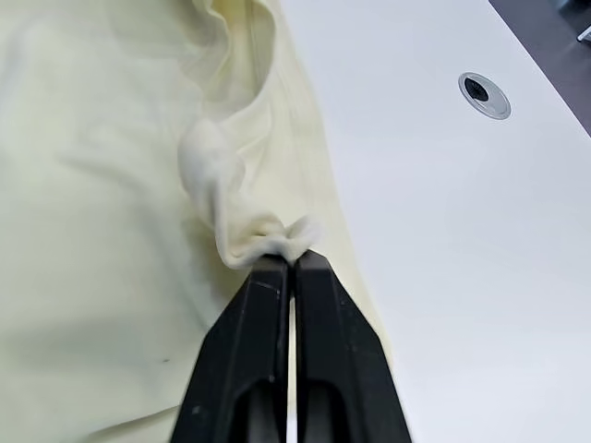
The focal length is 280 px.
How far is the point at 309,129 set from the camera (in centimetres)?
17.8

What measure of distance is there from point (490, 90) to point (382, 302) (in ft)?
0.848

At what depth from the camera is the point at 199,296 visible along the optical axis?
0.126 meters

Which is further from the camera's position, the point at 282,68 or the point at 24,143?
the point at 282,68

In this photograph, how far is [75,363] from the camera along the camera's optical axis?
110 mm

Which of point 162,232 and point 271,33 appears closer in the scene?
point 162,232

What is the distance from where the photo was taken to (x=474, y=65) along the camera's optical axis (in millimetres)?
283

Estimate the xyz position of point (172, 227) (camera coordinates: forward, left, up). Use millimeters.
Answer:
(133, 59, 4)

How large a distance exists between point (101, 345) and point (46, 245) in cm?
5.0

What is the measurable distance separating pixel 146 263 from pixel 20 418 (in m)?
0.070

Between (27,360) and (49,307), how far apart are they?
0.067 ft

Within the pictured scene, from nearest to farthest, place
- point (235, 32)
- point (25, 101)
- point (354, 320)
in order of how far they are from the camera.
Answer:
point (354, 320)
point (25, 101)
point (235, 32)

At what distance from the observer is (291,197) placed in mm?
154

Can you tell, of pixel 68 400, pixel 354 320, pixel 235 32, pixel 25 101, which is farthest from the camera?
pixel 235 32

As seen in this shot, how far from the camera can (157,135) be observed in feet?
0.502

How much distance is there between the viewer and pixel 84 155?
0.138 meters

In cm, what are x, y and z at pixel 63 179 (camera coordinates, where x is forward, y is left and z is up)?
(13.2, 10.9, 2.7)

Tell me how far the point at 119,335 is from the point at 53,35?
17.9 centimetres

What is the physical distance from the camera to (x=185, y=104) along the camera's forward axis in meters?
0.165

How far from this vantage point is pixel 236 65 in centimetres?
18.4

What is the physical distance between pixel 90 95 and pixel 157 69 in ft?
0.137

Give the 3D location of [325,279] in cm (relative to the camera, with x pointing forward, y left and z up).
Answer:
(7.4, -0.8, -1.1)

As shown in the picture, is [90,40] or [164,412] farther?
[90,40]
